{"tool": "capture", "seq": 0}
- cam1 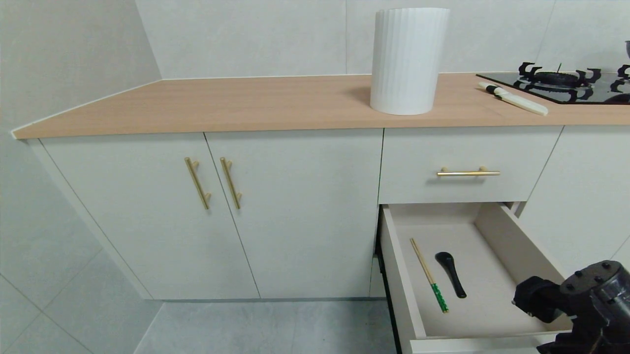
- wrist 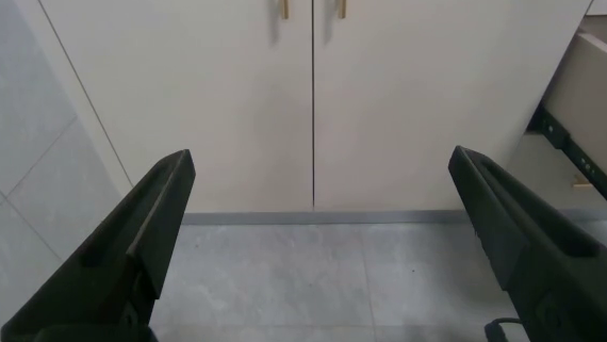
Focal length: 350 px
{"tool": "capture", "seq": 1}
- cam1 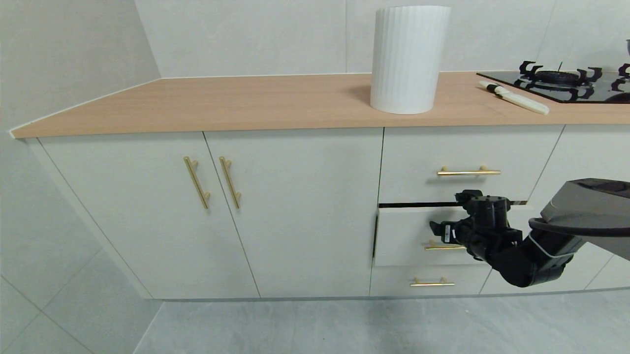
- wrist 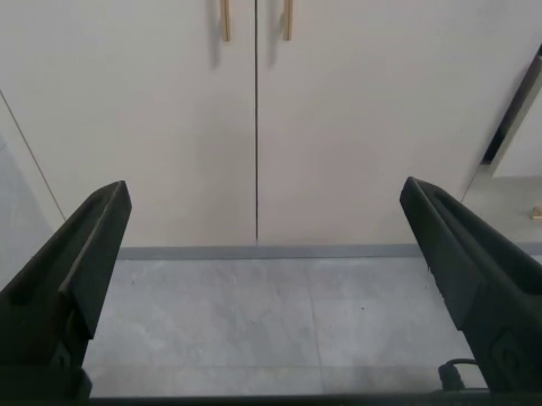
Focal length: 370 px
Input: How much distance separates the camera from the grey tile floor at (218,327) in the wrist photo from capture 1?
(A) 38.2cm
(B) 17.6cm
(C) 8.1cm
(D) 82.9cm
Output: D
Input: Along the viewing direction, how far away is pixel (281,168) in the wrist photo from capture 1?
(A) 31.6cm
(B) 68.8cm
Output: B
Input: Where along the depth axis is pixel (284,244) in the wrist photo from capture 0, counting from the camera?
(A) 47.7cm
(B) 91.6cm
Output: B
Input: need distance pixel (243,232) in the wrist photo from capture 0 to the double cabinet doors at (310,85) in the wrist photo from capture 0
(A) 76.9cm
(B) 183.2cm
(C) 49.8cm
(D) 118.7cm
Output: C
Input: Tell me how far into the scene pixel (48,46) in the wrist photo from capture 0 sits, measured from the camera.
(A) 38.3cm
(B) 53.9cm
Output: B
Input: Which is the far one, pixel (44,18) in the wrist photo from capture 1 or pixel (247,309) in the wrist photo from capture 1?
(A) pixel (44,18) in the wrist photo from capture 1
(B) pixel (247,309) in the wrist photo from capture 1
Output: B
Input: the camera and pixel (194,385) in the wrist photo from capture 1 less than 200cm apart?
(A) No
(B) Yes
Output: B
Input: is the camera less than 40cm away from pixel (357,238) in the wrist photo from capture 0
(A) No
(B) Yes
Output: A
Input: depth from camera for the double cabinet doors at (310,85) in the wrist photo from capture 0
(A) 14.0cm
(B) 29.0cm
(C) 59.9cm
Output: C
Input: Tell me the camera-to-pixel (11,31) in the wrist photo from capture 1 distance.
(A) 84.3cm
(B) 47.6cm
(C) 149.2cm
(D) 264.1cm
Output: B
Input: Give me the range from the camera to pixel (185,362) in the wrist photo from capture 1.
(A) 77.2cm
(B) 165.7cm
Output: A
